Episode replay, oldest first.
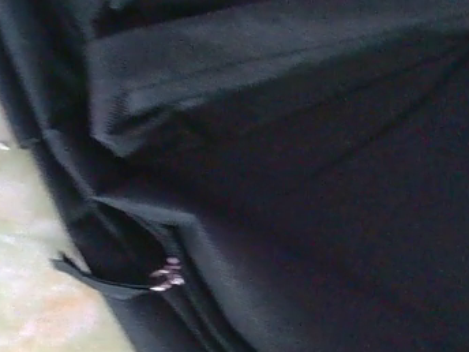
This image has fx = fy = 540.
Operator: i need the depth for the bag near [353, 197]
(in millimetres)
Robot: Roughly 269 millimeters
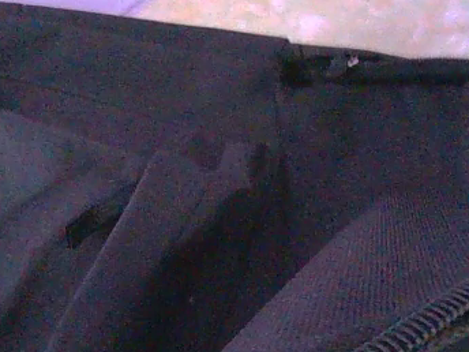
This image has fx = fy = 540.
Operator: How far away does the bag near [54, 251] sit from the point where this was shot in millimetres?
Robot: Roughly 270 millimeters
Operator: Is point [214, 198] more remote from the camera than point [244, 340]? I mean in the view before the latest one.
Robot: Yes
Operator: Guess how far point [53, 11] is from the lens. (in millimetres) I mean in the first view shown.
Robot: Roughly 233 millimeters
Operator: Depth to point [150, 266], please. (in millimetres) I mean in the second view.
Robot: Roughly 236 millimeters
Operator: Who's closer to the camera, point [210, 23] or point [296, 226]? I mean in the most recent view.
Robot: Point [296, 226]
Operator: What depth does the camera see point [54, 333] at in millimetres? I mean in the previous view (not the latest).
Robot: Roughly 234 millimeters
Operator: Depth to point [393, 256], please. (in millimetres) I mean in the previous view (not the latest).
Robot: Roughly 254 millimeters
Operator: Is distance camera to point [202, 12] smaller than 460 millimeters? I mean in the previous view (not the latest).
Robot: Yes
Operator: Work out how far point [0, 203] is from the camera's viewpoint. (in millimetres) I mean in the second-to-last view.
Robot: Roughly 242 millimeters
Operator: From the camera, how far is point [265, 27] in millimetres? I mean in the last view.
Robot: Roughly 400 millimeters
